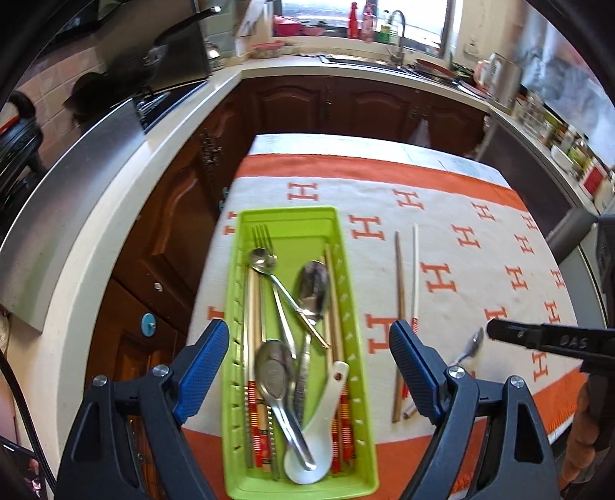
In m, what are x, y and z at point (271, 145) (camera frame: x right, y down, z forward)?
(-0.073, -0.242, 0.453)

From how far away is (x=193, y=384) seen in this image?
7.3cm

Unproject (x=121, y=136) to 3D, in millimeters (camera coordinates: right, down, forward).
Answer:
(-285, -192, 242)

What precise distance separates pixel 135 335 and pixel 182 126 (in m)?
0.359

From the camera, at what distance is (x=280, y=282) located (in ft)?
0.859

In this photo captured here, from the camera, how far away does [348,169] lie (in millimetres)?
400

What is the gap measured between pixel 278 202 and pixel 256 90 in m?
0.680

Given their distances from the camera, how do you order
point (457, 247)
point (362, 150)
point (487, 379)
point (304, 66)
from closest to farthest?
point (487, 379), point (457, 247), point (362, 150), point (304, 66)

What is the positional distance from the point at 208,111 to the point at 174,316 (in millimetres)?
455

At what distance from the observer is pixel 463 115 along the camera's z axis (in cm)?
73.1

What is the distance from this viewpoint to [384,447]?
169mm

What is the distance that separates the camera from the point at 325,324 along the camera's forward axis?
23.7 centimetres

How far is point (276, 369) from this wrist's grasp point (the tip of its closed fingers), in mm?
93

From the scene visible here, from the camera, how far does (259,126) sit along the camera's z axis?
2.771 feet

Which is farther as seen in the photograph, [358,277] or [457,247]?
[457,247]

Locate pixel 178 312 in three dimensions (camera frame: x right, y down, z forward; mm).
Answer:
(-248, 100, 404)

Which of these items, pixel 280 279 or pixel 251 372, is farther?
pixel 280 279

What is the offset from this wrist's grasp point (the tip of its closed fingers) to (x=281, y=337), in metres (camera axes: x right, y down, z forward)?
(-0.026, 0.043, 0.104)

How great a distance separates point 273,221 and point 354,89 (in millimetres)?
772

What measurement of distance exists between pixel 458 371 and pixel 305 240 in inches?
9.90

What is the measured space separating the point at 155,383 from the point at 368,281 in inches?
9.76

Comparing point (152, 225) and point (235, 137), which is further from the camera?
point (235, 137)

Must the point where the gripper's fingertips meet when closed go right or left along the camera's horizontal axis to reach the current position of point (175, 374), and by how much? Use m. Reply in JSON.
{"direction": "left", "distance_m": 0.048}

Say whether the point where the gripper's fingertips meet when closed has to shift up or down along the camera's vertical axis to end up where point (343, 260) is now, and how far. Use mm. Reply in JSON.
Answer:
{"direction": "up", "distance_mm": 36}

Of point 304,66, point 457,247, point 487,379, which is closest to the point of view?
point 487,379

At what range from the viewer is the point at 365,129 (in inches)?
33.75

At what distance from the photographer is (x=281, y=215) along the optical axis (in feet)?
0.918
